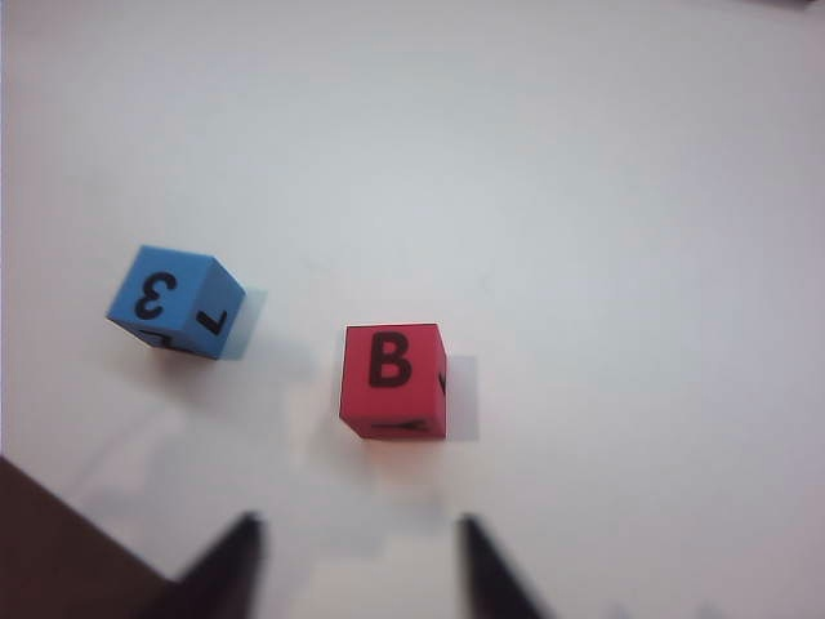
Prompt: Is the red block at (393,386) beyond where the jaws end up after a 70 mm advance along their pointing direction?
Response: Yes

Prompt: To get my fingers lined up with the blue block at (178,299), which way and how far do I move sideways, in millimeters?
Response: 138 mm left

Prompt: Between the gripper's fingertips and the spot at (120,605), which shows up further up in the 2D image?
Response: The gripper's fingertips

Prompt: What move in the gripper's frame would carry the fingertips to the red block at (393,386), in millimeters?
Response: 8 mm left, 112 mm down, 176 mm forward

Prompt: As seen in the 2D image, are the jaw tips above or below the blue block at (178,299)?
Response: Below

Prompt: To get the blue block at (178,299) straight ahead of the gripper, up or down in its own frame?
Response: Down

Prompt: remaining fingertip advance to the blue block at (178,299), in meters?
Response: 0.233 m

